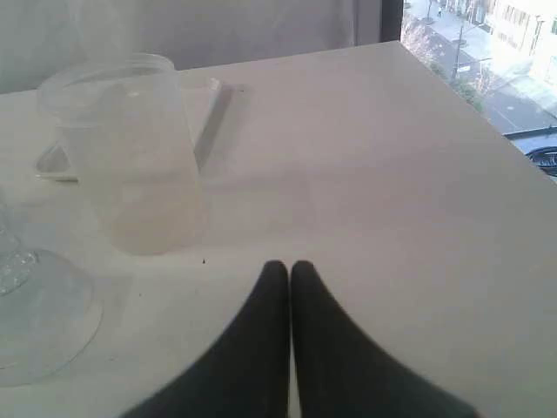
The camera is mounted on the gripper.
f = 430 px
- I need to know if the frosted container is closer than 700 mm to the camera. It may not be in the frame, in which case answer none.
= Yes
